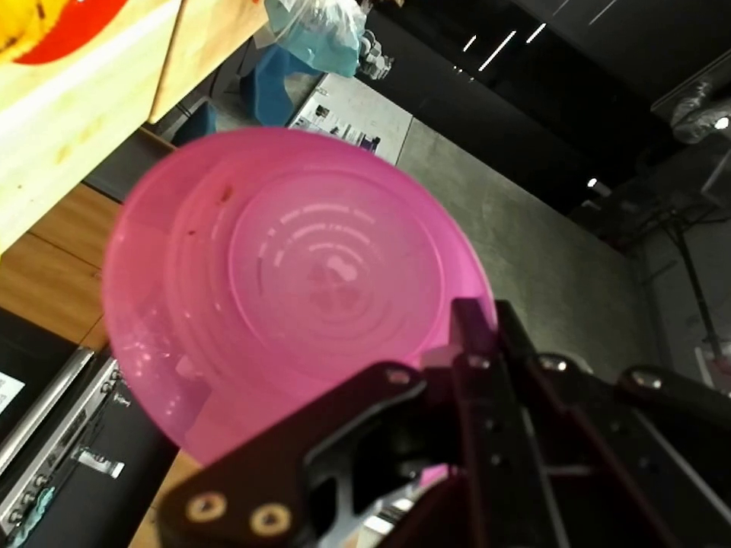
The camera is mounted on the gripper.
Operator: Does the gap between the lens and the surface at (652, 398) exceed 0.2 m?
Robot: No.
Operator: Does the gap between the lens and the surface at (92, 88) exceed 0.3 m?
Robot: Yes.
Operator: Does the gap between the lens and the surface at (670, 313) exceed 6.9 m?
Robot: No.
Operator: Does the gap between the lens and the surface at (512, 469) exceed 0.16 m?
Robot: No.
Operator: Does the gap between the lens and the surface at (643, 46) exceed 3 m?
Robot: Yes.
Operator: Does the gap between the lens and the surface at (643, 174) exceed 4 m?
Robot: Yes.
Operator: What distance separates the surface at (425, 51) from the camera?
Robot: Roughly 5.33 m.
